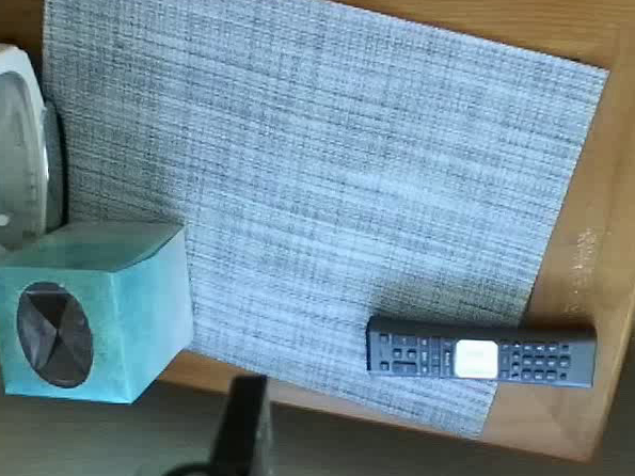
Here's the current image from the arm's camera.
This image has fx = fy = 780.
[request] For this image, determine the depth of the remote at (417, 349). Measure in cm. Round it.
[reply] Maybe 66 centimetres.
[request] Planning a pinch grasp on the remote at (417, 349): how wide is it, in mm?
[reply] 44 millimetres or so.
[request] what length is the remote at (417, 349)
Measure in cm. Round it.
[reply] It's 18 centimetres long.
